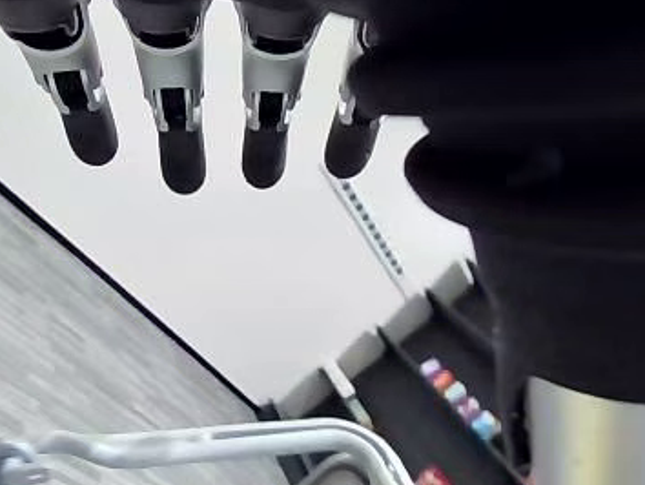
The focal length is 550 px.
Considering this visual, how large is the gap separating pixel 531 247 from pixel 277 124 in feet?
0.423

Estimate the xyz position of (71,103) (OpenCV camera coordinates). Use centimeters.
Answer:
(-6.5, -3.6, 13.9)

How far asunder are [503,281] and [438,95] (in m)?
0.026

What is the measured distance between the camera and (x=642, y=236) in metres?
0.055

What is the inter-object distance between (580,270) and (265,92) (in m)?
0.121

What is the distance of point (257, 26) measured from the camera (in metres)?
0.128

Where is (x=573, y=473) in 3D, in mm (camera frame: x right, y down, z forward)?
(36, 33, 82)

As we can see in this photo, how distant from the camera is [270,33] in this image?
0.432 feet

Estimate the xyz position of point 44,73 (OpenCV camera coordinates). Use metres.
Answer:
(-0.065, -0.039, 0.125)

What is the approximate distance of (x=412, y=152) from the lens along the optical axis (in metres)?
0.073

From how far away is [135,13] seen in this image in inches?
4.10

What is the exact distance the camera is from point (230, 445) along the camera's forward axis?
197 mm

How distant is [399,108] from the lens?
0.211 feet

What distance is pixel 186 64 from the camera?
134 millimetres

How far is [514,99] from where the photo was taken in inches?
2.16
